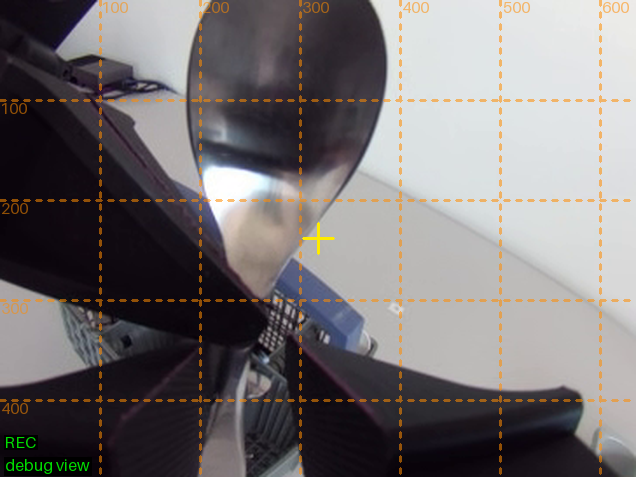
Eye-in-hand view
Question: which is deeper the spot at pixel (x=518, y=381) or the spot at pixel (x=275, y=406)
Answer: spot at pixel (x=518, y=381)

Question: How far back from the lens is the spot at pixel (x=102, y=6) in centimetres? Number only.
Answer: 92.7

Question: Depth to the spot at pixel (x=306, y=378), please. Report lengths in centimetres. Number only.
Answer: 8.3

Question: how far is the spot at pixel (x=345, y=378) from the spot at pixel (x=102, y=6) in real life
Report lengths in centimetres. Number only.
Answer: 130.1

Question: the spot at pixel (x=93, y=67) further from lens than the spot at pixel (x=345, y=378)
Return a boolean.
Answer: True

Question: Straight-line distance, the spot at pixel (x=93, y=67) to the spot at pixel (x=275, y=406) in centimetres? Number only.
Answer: 102.7

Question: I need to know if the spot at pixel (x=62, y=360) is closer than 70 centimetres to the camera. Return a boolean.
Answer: True

